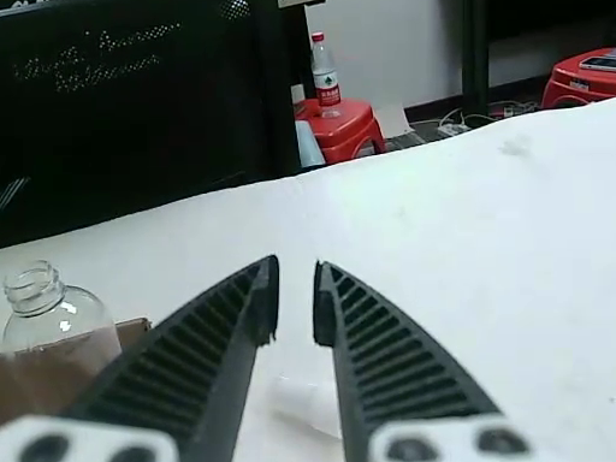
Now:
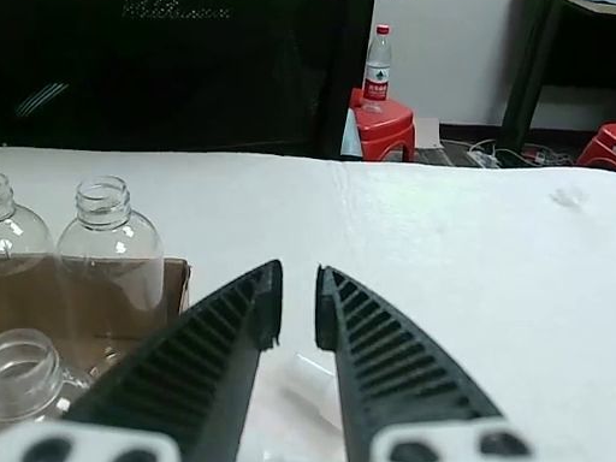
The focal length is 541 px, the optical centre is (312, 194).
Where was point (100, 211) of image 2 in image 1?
[32, 296]
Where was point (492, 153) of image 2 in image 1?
[462, 122]
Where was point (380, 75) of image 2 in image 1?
[328, 80]
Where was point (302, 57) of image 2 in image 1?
[234, 87]
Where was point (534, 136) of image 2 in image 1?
[498, 93]
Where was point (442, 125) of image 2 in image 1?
[406, 110]
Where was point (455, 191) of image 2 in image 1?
[407, 172]
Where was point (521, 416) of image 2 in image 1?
[509, 370]
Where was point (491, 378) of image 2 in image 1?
[473, 341]
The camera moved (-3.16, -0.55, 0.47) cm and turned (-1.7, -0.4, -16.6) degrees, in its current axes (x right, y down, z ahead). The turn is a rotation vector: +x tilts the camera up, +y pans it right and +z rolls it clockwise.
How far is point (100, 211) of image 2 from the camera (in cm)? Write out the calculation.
Same point in image 1: (32, 296)
Lens distortion: small
Without the rotation = (32, 296) rotated by (1.7, 0.4, 16.6) degrees = (22, 196)
Shift in x = 22 - 100 = -78 px
Pixels from centre = 22 - 312 = -290 px
Depth = (focal length * move right - pixels from centre * move ahead) / shift = (541 * (-3.16) - (-290) * 0.47) / (-78) = (-1709.56 - (-136.3)) / (-78) = -1573.26 / (-78) = 20.2 cm
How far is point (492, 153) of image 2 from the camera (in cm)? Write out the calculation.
Same point in image 1: (462, 122)
Lens distortion: small
Without the rotation = (462, 122) rotated by (1.7, 0.4, 16.6) degrees = (483, 152)
Shift in x = 483 - 492 = -9 px, too small to triangulate
Depth ≈ 208.0 cm
